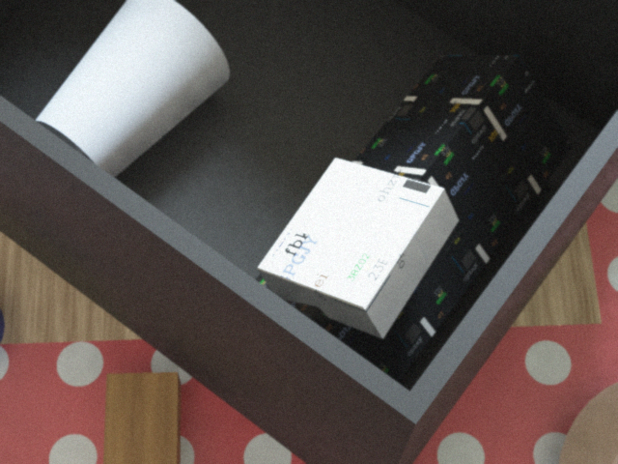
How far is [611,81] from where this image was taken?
0.695 metres

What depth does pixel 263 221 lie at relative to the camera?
2.341 ft

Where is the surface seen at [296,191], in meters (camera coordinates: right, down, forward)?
(-0.008, -0.026, 0.722)

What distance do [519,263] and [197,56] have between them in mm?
289

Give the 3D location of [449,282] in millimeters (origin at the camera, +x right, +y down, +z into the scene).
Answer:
(79, 29, 641)

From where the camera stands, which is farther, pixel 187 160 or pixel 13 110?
pixel 187 160

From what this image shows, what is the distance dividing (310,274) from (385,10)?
27.0cm

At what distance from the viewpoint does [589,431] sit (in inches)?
25.64

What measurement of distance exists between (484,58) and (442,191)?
0.128 metres

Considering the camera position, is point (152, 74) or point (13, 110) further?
point (152, 74)

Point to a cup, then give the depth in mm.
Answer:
(136, 83), 670 mm

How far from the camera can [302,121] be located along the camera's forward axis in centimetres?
74.2

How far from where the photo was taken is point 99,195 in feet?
1.585

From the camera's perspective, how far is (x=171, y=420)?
2.107 ft

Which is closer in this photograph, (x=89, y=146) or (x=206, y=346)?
(x=206, y=346)

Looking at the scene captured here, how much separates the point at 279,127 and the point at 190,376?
17.5cm

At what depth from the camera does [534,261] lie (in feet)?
1.554

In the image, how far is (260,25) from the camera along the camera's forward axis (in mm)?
771
